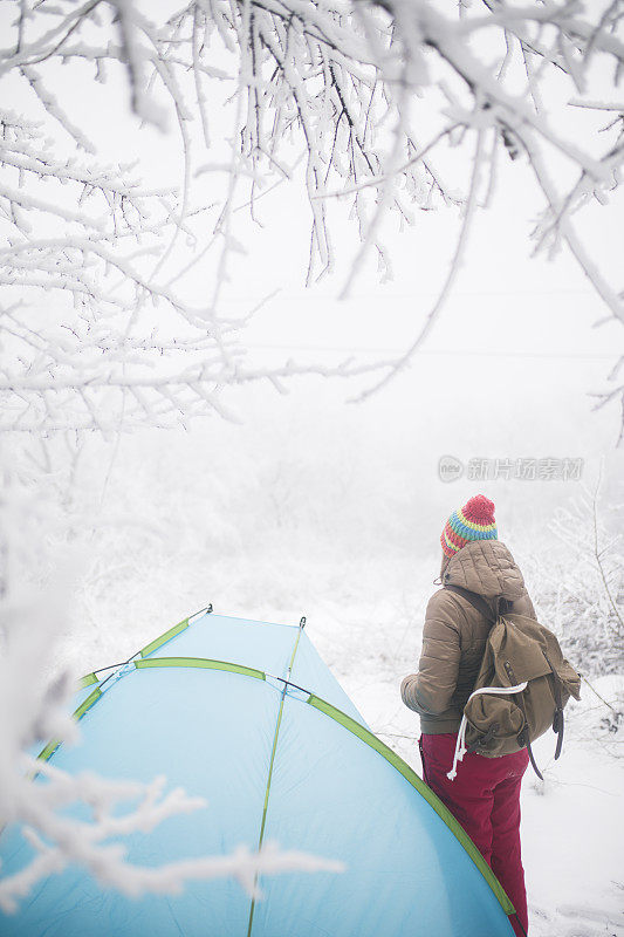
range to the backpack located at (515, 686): 1.32 metres
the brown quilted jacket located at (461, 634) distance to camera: 1.42 metres
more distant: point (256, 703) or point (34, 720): Point (256, 703)
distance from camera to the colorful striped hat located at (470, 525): 1.61 metres
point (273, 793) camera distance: 1.49 metres
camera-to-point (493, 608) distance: 1.44 metres
